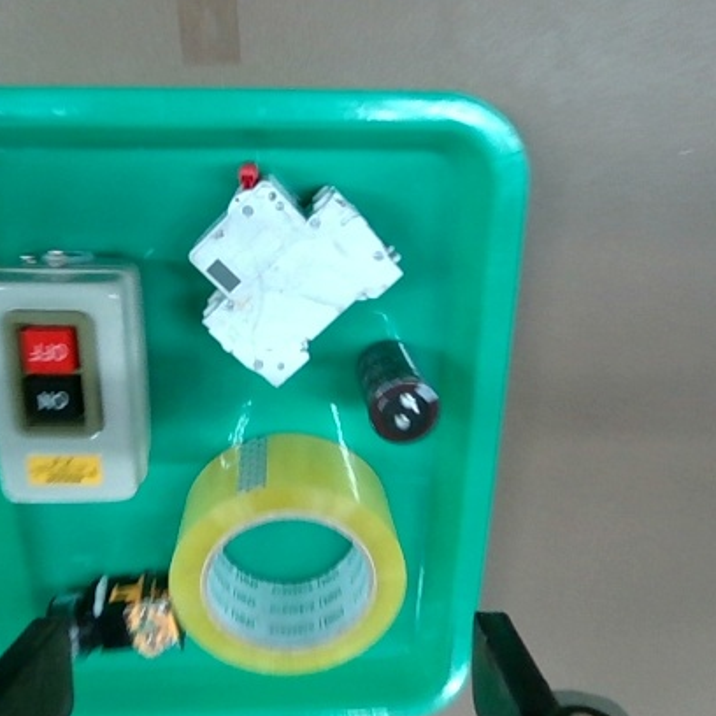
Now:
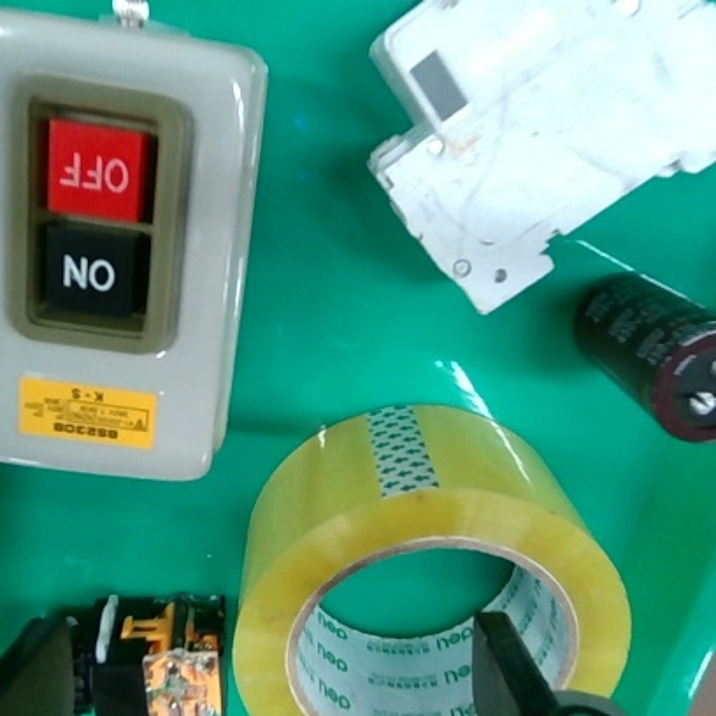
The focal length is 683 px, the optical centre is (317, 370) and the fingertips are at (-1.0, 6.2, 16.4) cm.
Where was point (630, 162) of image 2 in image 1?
[337, 297]
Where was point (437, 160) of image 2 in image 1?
[231, 311]
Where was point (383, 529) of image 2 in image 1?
[236, 516]
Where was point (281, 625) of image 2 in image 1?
[193, 579]
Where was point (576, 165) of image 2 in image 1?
[308, 303]
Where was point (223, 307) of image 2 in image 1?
[127, 406]
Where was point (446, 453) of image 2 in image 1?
[278, 465]
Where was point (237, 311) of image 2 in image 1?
[141, 402]
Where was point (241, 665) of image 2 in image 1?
[177, 606]
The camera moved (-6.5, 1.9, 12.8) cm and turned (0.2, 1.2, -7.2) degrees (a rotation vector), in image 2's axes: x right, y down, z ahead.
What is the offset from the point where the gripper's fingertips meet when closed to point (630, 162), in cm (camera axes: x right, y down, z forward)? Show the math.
Match in image 1: (337, 297)
Lens distortion: small
Without the rotation = (337, 297) rotated by (-0.2, -1.2, 7.2) degrees = (332, 302)
Parallax in x = 332 - 630 = -298 px
Pixels from centre = 332 - 317 = 15 px
Depth = (focal length × move right - pixels from centre × move ahead) / parallax = (683 × (-6.5) - 15 × 12.8) / (-298) = (-4439.5 - 192) / (-298) = -4631.5 / (-298) = 15.5 cm
Right of the camera = (x - centre x) × depth / focal length = (630 - 317) × 15.5 / 683 = 7.1 cm
Down from the camera = (y - centre y) × depth / focal length = (162 - 370) × 15.5 / 683 = -4.7 cm
From the fingertips = (right, down, depth) - fingertips = (7.1, -4.7, 15.5) - (-1.0, 6.2, 16.4) = (8.1, -10.9, -0.9) cm
Between the fingers? no
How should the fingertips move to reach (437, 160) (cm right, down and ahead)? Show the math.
Match in image 1: (231, 311)
Lens distortion: small
Without the rotation = (231, 311) rotated by (-0.2, -1.2, 7.2) degrees = (224, 302)
Parallax in x = 224 - 437 = -213 px
Pixels from centre = 224 - 317 = -93 px
Depth = (focal length × move right - pixels from centre × move ahead) / parallax = (683 × (-6.5) - (-93) × 12.8) / (-213) = (-4439.5 - (-1190.4)) / (-213) = -3249.1 / (-213) = 15.3 cm
Right of the camera = (x - centre x) × depth / focal length = (437 - 317) × 15.3 / 683 = 2.7 cm
Down from the camera = (y - centre y) × depth / focal length = (160 - 370) × 15.3 / 683 = -4.7 cm
From the fingertips = (right, down, depth) - fingertips = (2.7, -4.7, 15.3) - (-1.0, 6.2, 16.4) = (3.7, -10.9, -1.1) cm
Between the fingers? no
